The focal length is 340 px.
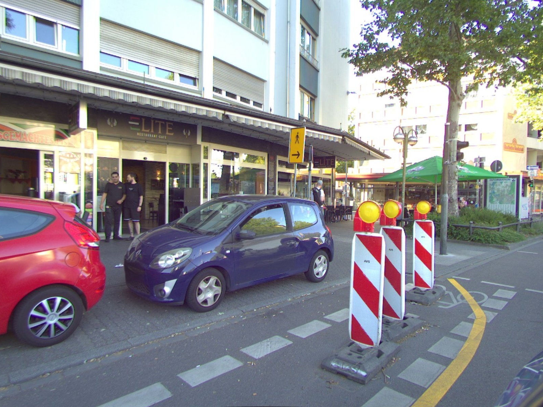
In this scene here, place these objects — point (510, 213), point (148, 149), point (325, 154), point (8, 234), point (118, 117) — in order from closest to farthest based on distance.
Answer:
point (8, 234), point (118, 117), point (148, 149), point (510, 213), point (325, 154)

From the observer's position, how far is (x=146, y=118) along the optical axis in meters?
9.61

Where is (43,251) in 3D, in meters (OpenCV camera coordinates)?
(-2.22, 0.45, 3.23)

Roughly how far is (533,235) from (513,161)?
22339mm

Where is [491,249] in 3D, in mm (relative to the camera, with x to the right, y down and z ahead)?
(6167, 1247, 9596)

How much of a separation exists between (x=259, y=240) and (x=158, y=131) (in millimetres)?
6397

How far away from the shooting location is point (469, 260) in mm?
8063

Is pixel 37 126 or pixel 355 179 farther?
pixel 355 179

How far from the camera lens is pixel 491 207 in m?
13.3

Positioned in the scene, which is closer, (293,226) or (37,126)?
(293,226)

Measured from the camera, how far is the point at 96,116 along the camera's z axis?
28.5ft

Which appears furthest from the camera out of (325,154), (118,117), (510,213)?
(325,154)

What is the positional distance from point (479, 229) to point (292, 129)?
694cm

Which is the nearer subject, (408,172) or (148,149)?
(148,149)

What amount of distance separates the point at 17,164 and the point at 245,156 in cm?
847

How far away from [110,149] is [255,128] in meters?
4.66

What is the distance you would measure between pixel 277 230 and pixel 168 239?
1.68 m

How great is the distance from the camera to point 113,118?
29.5 feet

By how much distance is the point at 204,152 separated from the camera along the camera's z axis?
11.2 m

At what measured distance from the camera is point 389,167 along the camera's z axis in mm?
33779

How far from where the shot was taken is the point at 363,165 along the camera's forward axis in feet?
115

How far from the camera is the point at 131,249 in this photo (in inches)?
183

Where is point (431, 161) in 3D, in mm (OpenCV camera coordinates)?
(7232, -1838, 15391)
